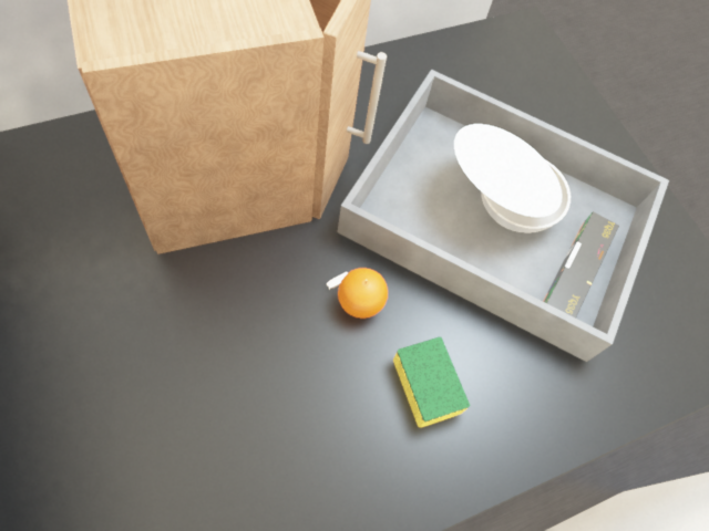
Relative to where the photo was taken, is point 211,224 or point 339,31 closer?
point 339,31

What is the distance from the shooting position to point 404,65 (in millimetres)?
1066

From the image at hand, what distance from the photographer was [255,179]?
76.8 centimetres

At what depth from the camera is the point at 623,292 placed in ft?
2.679

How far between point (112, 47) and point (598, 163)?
71.3 centimetres

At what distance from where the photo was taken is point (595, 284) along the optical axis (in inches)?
35.47

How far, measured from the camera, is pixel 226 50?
57.2 cm

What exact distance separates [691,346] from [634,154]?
342 millimetres

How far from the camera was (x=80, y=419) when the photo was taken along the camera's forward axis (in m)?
0.747

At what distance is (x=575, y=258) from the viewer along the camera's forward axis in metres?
0.874

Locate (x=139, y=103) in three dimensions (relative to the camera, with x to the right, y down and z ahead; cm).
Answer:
(-21.2, -16.0, 59.6)

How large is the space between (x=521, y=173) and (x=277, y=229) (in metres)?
0.375

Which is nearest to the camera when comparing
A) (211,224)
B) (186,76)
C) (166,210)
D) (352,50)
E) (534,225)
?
(186,76)

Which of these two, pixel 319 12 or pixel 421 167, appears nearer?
pixel 319 12

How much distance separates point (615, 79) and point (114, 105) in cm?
189.2

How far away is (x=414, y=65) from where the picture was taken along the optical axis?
1.068 meters

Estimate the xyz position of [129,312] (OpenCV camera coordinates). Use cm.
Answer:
(-30.3, 6.3, 81.4)

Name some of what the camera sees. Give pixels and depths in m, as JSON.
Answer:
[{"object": "box", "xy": [581, 264], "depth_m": 0.870}, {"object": "plate", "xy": [507, 170], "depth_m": 0.900}, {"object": "sponge", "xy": [430, 382], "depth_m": 0.771}]
